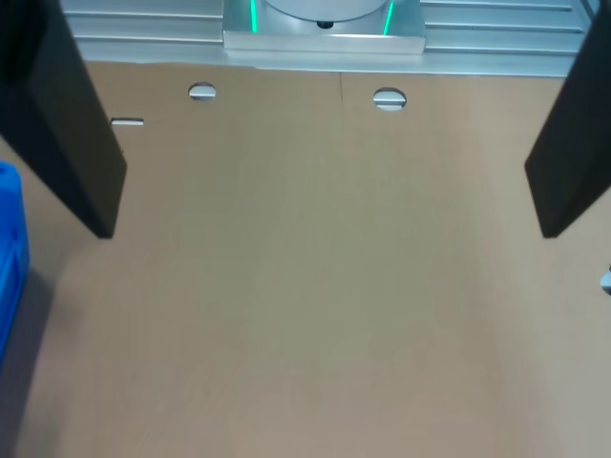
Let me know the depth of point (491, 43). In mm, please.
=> 605 mm.
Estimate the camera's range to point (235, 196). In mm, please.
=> 466 mm.
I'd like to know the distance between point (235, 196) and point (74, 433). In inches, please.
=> 8.0 in.
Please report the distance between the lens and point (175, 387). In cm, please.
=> 37.1 cm.
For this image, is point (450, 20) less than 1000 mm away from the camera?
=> Yes.
